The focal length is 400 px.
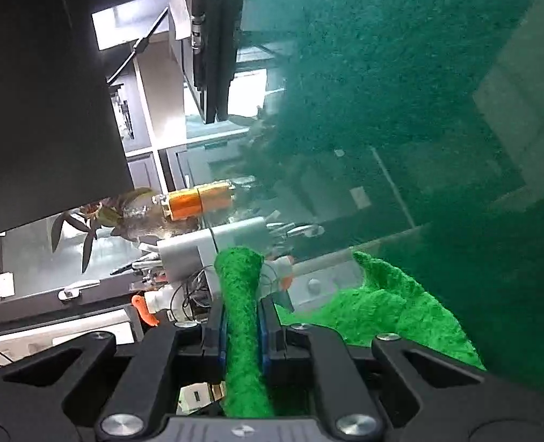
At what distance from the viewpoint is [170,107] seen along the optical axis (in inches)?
67.40

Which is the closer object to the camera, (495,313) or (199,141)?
(495,313)

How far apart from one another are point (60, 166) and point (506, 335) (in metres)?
0.470

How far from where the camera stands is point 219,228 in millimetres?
562

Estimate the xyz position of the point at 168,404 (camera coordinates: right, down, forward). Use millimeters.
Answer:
(-19, 34, 67)

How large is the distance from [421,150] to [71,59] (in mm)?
319

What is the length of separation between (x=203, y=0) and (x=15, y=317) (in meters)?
1.246

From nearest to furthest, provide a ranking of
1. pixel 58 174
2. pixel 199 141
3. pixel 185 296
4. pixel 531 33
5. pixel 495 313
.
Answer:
pixel 531 33
pixel 495 313
pixel 58 174
pixel 199 141
pixel 185 296

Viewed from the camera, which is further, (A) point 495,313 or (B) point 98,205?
(B) point 98,205

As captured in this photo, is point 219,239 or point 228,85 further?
point 219,239

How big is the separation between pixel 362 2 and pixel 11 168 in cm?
42.7

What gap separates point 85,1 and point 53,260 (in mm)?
1219

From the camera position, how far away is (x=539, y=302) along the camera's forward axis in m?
0.085

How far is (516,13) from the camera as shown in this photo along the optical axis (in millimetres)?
70

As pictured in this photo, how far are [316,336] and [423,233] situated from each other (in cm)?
5.8

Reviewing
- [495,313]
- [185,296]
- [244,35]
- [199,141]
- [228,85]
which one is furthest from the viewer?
[185,296]

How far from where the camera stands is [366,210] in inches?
6.54

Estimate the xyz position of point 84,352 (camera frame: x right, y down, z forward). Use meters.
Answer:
(-0.041, 0.029, 0.078)

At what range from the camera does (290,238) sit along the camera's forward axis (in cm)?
27.2

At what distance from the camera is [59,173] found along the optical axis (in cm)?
43.9

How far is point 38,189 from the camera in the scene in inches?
17.38

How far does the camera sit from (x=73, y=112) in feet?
1.199

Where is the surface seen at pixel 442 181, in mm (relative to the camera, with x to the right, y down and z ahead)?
(53, -12, 116)
